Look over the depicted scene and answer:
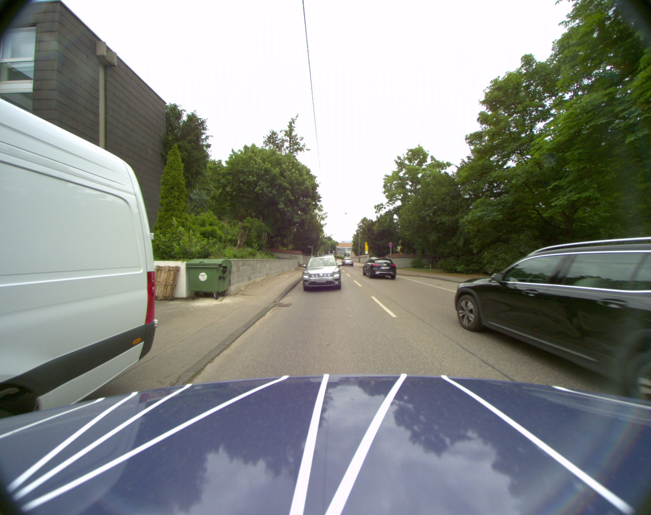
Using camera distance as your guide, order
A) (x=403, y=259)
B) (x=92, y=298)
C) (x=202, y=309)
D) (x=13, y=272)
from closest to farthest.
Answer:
(x=13, y=272) → (x=92, y=298) → (x=202, y=309) → (x=403, y=259)

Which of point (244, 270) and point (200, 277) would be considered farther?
point (244, 270)

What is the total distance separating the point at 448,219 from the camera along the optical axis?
61.7 feet

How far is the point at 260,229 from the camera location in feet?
70.2

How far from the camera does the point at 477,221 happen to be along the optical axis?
1440 cm

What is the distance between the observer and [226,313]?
6728mm

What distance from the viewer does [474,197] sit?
60.8 ft

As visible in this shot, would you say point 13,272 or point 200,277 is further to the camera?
point 200,277

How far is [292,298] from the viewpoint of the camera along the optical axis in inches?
386

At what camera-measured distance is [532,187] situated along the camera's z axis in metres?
13.1

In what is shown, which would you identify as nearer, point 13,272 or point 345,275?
point 13,272

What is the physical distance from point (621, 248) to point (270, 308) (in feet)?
49.3

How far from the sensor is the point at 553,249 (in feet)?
53.8

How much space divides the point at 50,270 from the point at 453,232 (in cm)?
2531

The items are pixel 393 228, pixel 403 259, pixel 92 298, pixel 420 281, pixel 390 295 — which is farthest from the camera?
pixel 393 228

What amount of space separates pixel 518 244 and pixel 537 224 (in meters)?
2.48

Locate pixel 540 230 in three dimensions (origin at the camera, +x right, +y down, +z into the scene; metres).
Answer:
(15.37, -1.91, 16.37)

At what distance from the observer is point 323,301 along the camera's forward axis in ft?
28.9

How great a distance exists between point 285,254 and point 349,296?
940 inches

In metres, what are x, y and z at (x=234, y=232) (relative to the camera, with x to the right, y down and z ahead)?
(-7.62, -2.13, 19.32)

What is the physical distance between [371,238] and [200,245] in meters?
28.1

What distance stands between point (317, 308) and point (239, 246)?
11717mm

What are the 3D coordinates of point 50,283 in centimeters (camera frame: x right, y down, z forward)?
(-202, 19, 170)
